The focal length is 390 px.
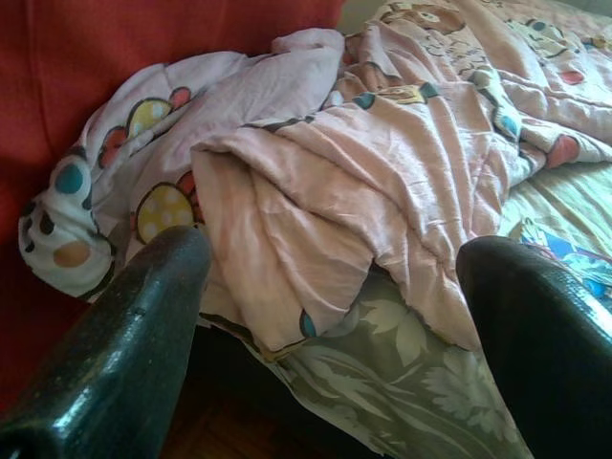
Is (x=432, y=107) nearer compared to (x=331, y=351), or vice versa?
(x=331, y=351)

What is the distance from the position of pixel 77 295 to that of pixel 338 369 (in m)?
0.277

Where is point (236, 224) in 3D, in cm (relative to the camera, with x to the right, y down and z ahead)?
(-6.3, -0.5, 35.0)

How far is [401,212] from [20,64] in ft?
1.085

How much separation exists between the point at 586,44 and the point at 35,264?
4.108 feet

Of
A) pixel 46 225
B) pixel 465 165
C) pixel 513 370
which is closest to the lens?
pixel 513 370

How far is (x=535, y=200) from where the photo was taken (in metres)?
0.505

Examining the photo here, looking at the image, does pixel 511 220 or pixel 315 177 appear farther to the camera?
pixel 511 220

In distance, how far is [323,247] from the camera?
34.2cm

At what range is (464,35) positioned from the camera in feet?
2.743

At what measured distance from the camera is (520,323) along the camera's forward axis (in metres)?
0.074

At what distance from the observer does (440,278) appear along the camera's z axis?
34.9cm

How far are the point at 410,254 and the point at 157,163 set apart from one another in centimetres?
26.2

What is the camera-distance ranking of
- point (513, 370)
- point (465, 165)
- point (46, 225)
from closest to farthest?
1. point (513, 370)
2. point (46, 225)
3. point (465, 165)

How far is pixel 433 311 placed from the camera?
1.141 ft

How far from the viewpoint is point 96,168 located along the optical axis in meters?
0.369

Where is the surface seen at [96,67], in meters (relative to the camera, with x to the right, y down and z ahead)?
(-0.198, -0.154, 0.362)

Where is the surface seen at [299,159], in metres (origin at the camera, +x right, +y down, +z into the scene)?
(-0.006, -0.068, 0.369)

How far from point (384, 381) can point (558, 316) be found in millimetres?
362

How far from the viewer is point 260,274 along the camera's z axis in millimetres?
337

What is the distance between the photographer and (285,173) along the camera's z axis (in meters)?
0.360

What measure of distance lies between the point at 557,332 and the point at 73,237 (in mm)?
389

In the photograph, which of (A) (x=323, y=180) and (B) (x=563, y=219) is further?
(B) (x=563, y=219)
